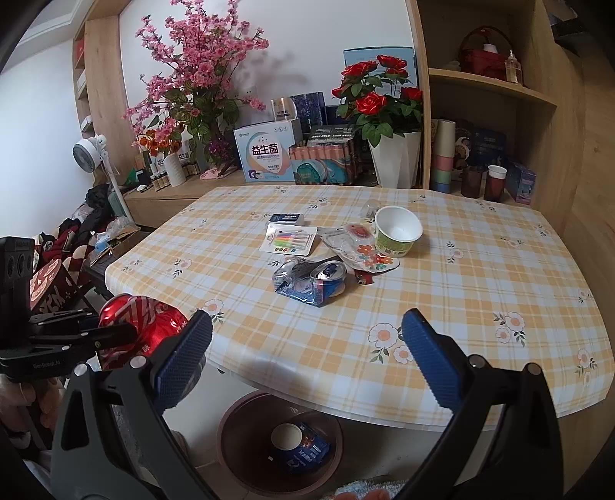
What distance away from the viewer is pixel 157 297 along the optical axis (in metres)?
0.39

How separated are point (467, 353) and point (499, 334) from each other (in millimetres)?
65

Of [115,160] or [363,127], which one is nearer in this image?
[363,127]

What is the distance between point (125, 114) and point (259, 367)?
1.22 metres

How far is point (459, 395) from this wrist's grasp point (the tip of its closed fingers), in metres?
0.09

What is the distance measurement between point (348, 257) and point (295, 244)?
0.11 meters

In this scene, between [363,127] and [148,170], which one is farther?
[148,170]

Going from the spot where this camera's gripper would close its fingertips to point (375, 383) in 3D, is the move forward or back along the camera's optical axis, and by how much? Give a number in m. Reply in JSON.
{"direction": "forward", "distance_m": 0.100}

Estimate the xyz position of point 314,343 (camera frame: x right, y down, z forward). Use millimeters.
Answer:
(9, 125, 287)

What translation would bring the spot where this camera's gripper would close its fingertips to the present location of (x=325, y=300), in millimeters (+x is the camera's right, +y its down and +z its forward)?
(25, 44, 217)

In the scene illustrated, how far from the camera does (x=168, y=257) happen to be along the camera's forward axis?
1.680 feet

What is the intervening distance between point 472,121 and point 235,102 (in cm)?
107.0

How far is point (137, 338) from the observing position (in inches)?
5.97

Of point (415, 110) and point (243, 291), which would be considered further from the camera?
point (415, 110)

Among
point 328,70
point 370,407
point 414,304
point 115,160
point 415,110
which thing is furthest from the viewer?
point 115,160

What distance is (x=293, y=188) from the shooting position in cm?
73.9

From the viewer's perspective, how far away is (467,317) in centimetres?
27.0

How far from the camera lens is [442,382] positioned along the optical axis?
6.7 centimetres

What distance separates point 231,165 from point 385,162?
0.84 meters

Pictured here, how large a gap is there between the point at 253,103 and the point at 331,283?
0.96 metres

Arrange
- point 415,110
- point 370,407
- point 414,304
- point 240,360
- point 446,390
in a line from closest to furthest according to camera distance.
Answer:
point 446,390, point 370,407, point 240,360, point 414,304, point 415,110

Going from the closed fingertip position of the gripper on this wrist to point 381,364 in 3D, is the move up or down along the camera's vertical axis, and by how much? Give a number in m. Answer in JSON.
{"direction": "down", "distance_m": 0.103}

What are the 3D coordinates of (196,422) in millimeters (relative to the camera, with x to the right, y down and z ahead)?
(-379, 599, 570)

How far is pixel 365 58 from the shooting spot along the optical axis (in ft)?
2.16

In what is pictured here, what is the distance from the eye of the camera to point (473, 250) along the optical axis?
381 millimetres

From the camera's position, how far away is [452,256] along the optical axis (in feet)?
1.24

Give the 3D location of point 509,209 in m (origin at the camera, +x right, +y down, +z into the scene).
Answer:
(0.575, -0.106, 0.487)
